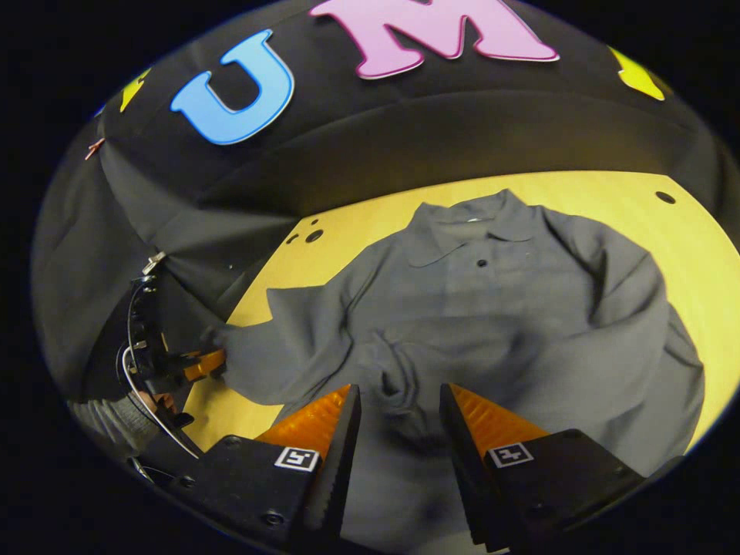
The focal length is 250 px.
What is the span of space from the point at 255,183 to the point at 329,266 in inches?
14.67

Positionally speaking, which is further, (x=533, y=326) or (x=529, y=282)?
(x=529, y=282)

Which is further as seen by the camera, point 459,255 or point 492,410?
point 459,255

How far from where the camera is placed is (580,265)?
0.740 feet

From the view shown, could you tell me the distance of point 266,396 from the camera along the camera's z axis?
289 mm

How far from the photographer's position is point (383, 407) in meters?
0.219

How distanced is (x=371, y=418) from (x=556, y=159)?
62.4 cm

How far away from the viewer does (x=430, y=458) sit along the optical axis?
6.24 inches

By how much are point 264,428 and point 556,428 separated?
0.357m

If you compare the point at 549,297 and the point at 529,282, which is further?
the point at 529,282

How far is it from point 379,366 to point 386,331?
58 mm

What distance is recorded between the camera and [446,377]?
0.729 ft

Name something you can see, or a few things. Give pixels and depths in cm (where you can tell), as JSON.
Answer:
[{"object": "grey garment", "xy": [498, 324], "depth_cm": 24.2}, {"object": "yellow bench", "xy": [706, 239]}]

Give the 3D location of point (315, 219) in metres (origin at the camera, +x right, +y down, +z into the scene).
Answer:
(-0.165, -0.198, 0.713)

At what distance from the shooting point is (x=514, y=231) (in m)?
0.322

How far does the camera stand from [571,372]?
127 mm

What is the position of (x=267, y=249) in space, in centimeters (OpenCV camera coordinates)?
(-34.6, -10.8, 78.2)

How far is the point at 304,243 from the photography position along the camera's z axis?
630mm
